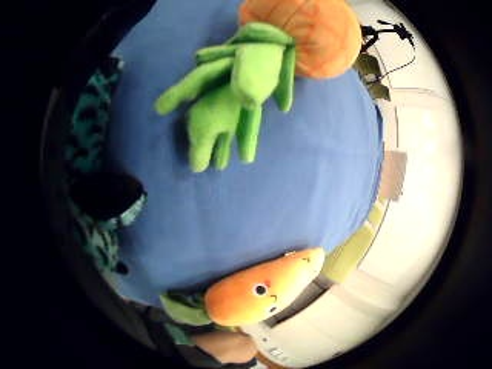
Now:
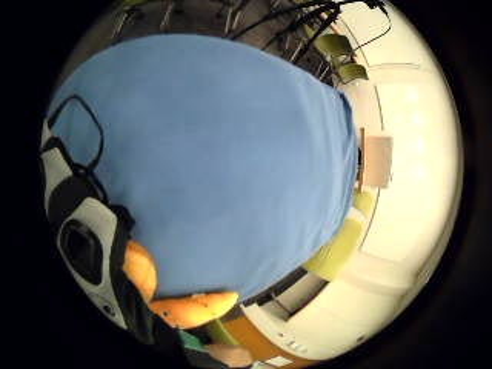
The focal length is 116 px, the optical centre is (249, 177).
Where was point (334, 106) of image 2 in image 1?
[372, 115]
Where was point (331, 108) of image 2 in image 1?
[371, 115]
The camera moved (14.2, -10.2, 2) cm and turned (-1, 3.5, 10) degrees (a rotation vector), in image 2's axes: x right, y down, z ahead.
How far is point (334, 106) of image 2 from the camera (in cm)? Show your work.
In image 1: (372, 115)
Lens distortion: too large to triangulate
Depth: about 23.2 cm
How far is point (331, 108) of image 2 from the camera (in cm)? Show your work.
In image 1: (371, 115)
Lens distortion: too large to triangulate
Depth: about 22.2 cm
